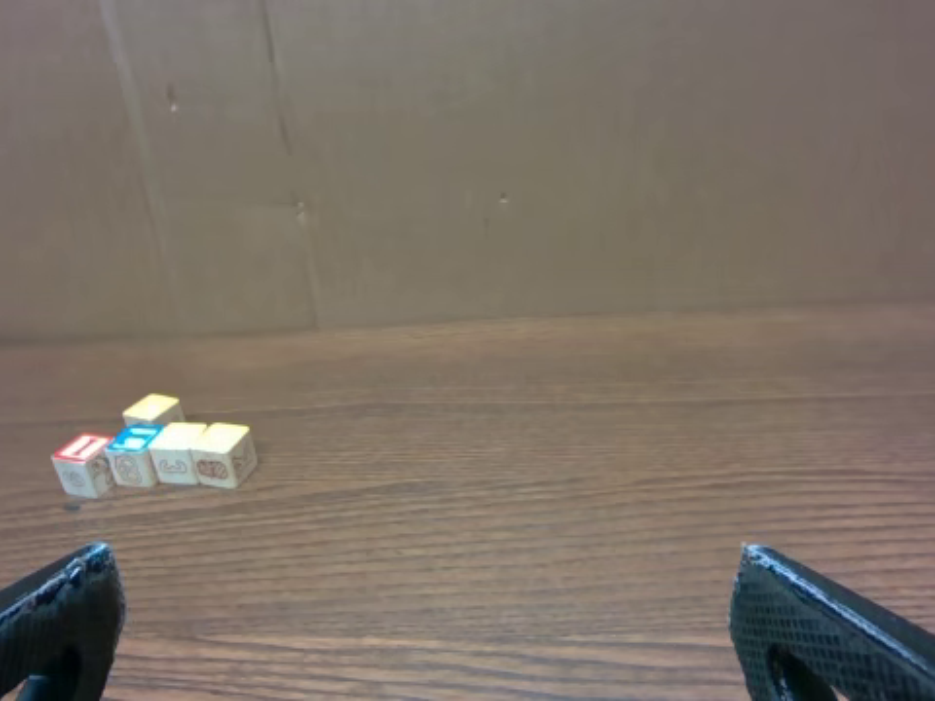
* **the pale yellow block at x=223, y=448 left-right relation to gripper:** left
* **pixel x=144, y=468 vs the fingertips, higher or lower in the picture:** higher
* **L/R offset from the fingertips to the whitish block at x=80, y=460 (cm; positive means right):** -22.7
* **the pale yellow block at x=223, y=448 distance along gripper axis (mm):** 275
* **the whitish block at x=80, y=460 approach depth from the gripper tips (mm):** 272
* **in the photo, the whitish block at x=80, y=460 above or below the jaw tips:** above
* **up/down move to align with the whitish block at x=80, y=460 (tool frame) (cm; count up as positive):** -16.8
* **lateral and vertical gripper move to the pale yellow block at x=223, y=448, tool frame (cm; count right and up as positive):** -13.3, -16.0
